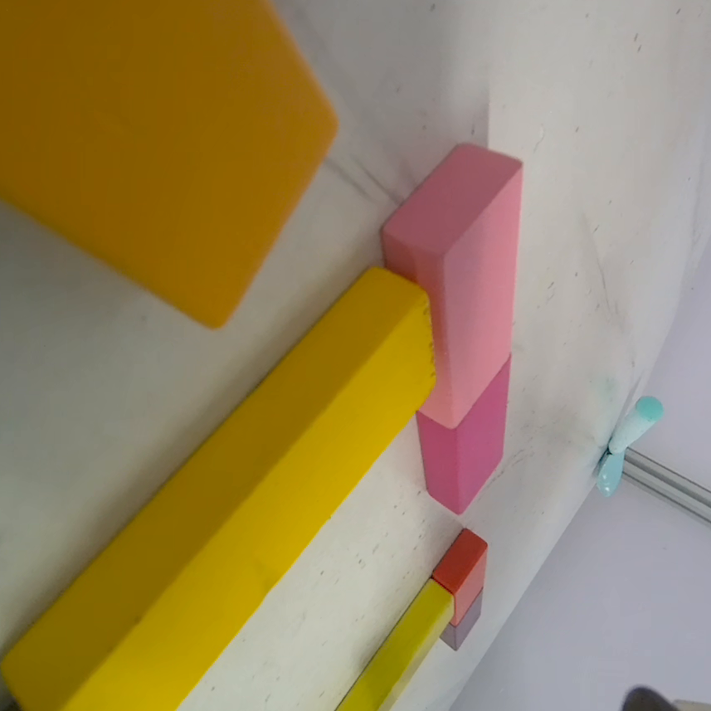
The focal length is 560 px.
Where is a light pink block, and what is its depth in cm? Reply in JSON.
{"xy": [450, 239], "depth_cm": 10.4}
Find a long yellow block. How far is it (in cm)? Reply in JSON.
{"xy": [124, 644], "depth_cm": 8.4}
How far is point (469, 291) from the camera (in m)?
0.118
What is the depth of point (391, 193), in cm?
10.7
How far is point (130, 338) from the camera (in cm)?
7.7
